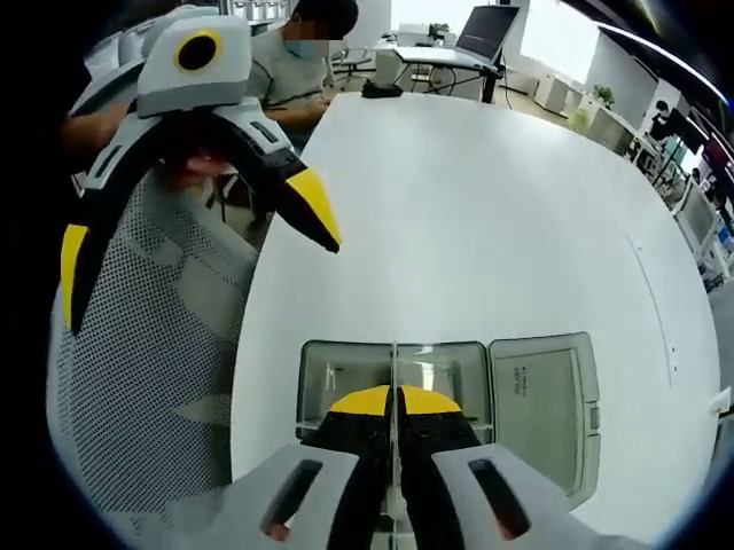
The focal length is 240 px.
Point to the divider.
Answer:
(392, 374)

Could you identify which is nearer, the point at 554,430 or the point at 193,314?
the point at 554,430

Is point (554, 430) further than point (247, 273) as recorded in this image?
No

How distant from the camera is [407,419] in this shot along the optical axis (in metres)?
0.082

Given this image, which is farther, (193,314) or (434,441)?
(193,314)

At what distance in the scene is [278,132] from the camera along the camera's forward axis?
0.123 m

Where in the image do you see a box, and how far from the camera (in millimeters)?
(458,379), 172 millimeters

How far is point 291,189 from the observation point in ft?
0.374

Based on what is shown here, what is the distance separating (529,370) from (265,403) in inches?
8.25

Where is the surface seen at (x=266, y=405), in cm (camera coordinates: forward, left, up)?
(16.1, 9.6, -10.2)

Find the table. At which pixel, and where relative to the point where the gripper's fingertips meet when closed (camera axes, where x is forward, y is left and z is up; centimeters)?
[493,219], offset (13.6, -11.9, 12.8)

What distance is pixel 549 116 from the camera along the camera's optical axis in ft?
8.827

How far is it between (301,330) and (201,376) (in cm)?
11.2

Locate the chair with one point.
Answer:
[161,379]

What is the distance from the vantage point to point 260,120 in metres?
0.119

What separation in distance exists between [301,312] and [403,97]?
0.565 meters

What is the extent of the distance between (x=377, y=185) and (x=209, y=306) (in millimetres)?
237

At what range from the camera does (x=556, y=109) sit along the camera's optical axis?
8.974ft

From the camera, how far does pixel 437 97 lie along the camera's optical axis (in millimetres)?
490

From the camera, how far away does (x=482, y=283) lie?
220 millimetres

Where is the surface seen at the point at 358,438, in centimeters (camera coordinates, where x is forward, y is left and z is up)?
(6.6, 0.8, -5.1)
